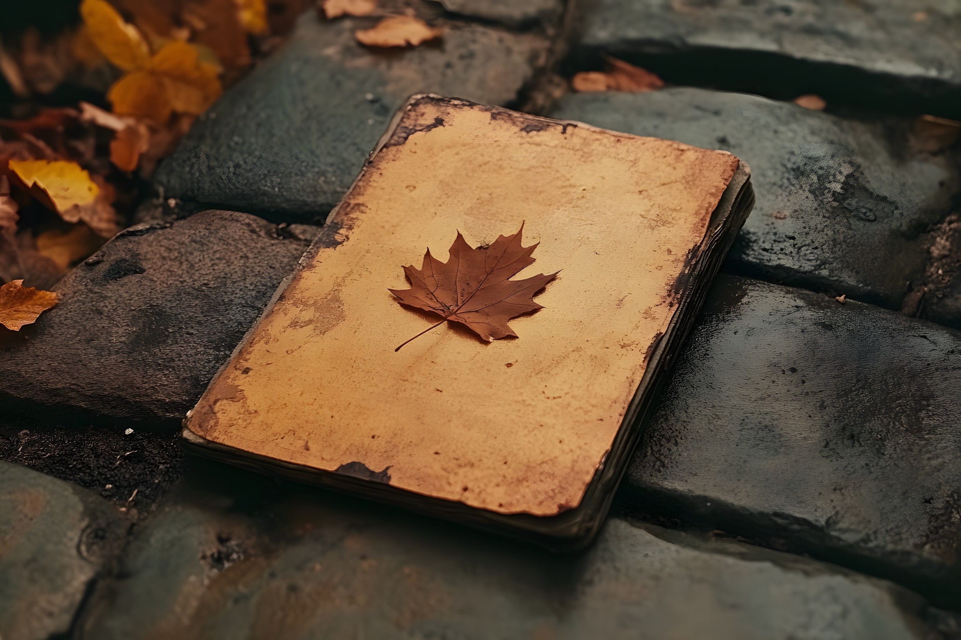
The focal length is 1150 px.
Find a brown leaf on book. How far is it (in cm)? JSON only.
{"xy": [477, 286], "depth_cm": 41.4}
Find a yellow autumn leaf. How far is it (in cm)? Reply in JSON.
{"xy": [71, 192], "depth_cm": 50.5}
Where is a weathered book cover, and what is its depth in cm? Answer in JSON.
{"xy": [464, 375], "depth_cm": 39.7}
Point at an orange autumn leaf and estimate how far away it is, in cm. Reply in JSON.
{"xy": [167, 85], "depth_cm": 55.7}
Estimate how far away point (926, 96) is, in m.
0.529
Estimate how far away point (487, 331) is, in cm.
40.4
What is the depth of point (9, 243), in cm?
49.1
